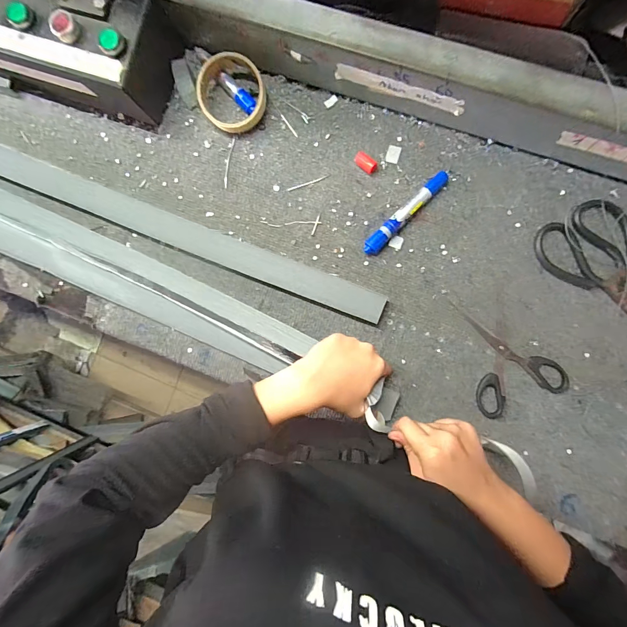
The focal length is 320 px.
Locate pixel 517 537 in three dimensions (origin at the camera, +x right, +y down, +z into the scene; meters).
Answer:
(0.185, 0.202, 0.293)

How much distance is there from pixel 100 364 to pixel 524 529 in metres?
1.663

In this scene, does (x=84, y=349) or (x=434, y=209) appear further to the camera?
(x=84, y=349)

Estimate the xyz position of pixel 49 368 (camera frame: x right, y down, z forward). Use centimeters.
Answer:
(-104.6, 21.8, 128.6)

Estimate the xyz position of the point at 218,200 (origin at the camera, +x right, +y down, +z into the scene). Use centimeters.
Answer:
(-13.1, -15.7, 44.9)

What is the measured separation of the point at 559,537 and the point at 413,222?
361 mm

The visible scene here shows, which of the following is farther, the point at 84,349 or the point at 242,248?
the point at 84,349

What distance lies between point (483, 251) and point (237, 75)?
0.404 metres

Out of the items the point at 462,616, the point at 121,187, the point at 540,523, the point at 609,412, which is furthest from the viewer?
the point at 121,187

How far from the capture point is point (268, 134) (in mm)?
440

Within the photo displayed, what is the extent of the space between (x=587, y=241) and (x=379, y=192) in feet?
0.855

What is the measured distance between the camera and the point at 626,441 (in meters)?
0.397

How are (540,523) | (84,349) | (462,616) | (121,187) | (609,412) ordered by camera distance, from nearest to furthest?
1. (462,616)
2. (540,523)
3. (609,412)
4. (121,187)
5. (84,349)

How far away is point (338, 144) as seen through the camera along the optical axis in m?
0.432

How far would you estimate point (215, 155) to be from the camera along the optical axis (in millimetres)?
448

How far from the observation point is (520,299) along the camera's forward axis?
1.340ft

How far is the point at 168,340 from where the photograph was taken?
45.4 cm

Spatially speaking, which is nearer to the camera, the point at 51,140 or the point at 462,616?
the point at 462,616

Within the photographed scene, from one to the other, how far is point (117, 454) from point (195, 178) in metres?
0.354

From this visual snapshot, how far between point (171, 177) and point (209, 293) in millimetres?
184

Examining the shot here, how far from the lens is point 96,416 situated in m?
1.222

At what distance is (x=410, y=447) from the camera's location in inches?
13.00

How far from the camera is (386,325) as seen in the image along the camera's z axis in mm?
427
